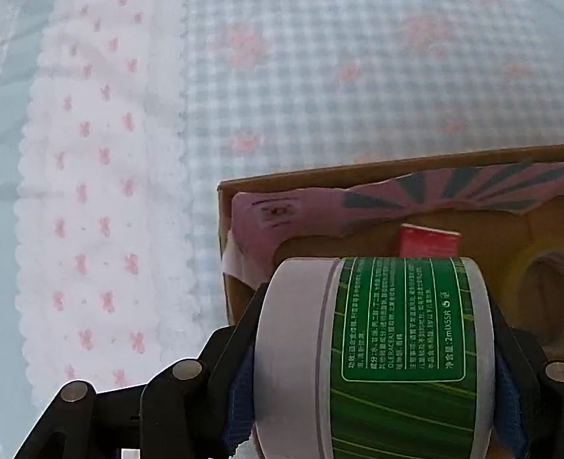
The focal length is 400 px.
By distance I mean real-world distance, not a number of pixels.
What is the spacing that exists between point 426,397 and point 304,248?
211 mm

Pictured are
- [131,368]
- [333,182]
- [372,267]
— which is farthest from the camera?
[131,368]

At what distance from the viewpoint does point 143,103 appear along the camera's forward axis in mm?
340

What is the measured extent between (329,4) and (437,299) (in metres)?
0.350

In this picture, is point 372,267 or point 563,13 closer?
point 372,267

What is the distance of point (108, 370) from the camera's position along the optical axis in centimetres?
29.1

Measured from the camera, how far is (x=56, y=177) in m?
0.330

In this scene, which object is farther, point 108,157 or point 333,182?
point 108,157

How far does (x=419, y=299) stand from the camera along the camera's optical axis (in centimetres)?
9.6

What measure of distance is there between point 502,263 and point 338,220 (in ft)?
0.460

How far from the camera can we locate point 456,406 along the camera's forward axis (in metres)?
0.079

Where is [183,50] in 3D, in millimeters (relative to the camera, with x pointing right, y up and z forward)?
(-100, 164, 349)

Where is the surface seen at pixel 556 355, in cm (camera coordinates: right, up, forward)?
(20.1, -10.2, 24.3)

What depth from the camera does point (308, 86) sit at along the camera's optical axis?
0.332m

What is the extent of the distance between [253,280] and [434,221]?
14.9 centimetres

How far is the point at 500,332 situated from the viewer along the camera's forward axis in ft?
0.291

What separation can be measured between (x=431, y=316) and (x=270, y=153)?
0.818 feet

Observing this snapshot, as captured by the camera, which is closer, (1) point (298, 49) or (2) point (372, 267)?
(2) point (372, 267)

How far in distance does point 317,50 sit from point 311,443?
33.0 centimetres

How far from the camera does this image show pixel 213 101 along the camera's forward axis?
1.097ft

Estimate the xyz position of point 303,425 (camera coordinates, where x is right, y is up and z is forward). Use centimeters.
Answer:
(0.3, -4.7, 9.0)

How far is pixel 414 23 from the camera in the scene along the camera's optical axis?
34.1 centimetres

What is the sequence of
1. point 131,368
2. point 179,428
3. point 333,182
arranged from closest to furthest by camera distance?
1. point 179,428
2. point 333,182
3. point 131,368
